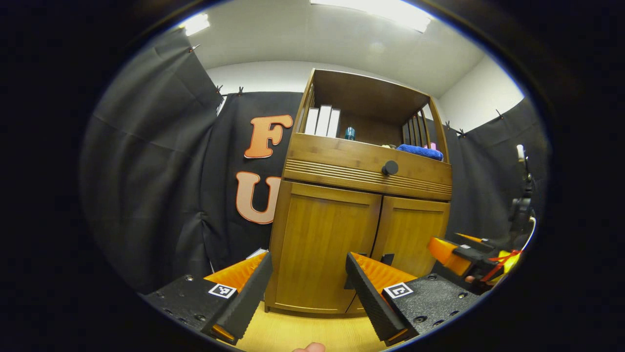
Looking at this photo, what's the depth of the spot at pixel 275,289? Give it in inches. Seen from the camera, the spot at pixel 275,289 lies at a depth of 13.8 in.
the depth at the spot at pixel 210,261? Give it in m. The spot at pixel 210,261 appears at a camera distance of 0.657 m.
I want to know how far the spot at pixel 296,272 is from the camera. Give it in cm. The spot at pixel 296,272 appears at a camera distance of 35.4 cm.
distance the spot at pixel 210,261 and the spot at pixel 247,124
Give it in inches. The vector from the spot at pixel 210,261 to the spot at pixel 247,124 has a length of 37.4 in.
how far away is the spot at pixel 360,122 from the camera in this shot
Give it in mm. The spot at pixel 360,122 is at a depth of 762 mm.
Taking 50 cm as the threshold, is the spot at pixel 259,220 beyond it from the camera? yes
